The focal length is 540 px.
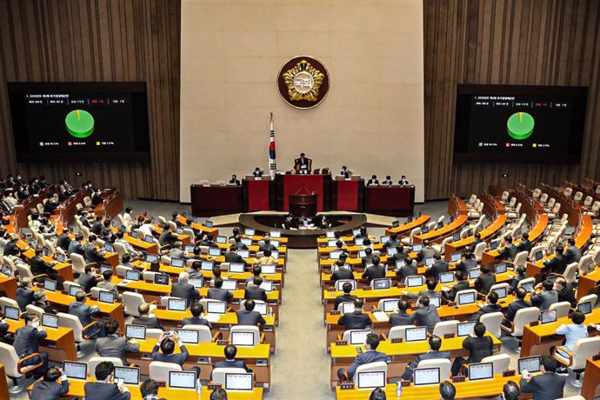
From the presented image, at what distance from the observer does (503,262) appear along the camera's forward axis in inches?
493

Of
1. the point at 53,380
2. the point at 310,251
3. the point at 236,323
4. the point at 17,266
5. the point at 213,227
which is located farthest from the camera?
the point at 213,227

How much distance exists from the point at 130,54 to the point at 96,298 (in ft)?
47.4

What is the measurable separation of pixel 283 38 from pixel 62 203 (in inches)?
403

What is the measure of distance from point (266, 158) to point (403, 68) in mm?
6486

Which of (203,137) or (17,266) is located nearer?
(17,266)

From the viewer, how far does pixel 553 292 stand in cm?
938

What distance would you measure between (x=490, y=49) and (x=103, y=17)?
619 inches

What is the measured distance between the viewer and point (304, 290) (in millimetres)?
12812

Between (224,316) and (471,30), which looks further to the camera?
(471,30)

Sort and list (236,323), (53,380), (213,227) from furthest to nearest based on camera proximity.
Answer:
1. (213,227)
2. (236,323)
3. (53,380)

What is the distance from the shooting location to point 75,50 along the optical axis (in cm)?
2186

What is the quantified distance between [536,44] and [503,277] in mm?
14611

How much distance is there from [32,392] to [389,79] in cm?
1781

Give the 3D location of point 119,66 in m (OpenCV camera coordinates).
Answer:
(-7.34, -5.43, 22.00)

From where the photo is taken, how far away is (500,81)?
22.3 meters

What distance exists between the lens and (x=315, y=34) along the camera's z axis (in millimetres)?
20953

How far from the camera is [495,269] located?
461 inches

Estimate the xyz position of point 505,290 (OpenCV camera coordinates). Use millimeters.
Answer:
(3816, 1686, 10039)

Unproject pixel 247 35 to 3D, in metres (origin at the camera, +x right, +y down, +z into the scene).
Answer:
(-2.03, -6.37, 20.91)

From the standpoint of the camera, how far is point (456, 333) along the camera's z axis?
8266 mm

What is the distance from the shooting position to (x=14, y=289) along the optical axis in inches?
432

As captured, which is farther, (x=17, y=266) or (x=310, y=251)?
(x=310, y=251)
